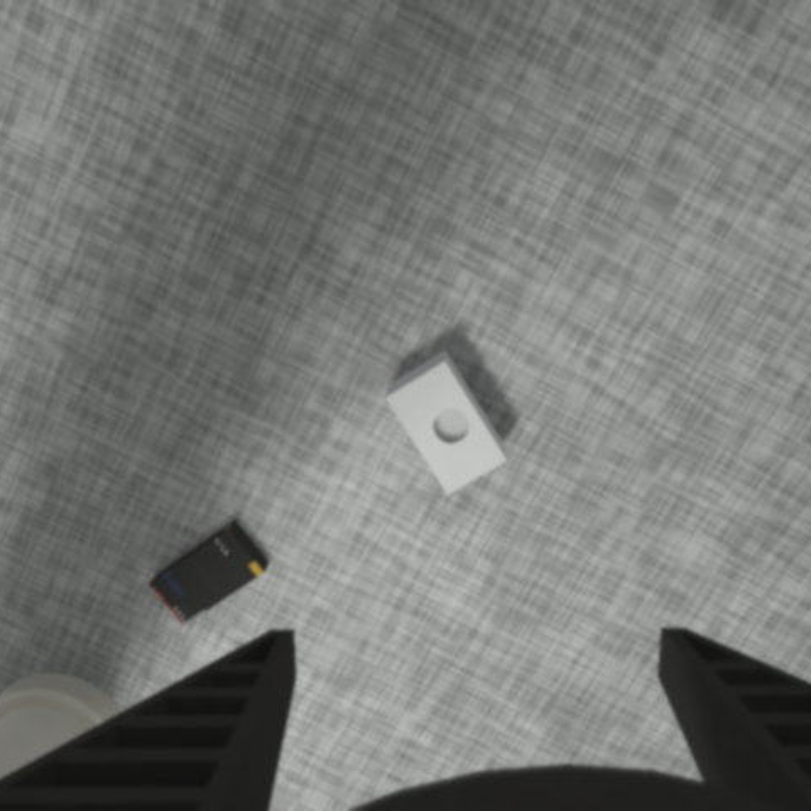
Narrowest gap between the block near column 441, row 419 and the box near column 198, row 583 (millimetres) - 118 mm
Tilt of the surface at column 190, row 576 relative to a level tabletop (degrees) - 0 degrees
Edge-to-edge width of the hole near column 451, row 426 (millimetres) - 18 mm
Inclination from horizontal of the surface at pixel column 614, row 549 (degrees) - 0 degrees
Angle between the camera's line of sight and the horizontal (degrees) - 77 degrees
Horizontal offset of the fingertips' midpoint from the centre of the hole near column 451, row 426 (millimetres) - 27 mm
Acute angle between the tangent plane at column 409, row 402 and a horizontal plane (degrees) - 0 degrees
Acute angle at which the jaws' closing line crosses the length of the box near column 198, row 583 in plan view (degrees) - 35 degrees
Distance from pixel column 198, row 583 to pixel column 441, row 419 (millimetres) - 173 mm
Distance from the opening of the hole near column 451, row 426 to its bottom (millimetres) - 7 mm
